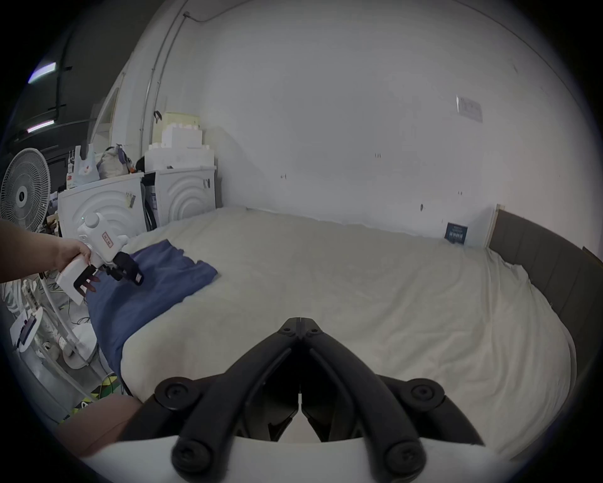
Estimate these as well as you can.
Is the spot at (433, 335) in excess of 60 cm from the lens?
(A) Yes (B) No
B
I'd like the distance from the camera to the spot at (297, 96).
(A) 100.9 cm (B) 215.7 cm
A
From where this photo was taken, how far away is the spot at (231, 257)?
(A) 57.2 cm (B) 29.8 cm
A
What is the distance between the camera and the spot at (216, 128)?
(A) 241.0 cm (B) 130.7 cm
B
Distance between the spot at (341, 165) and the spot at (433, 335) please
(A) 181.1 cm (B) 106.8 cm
B
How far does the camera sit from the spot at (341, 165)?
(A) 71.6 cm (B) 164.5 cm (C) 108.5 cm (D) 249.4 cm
C
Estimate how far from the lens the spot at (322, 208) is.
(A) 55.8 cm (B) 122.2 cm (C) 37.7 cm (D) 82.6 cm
B
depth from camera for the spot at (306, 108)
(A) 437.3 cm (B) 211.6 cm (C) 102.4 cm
C
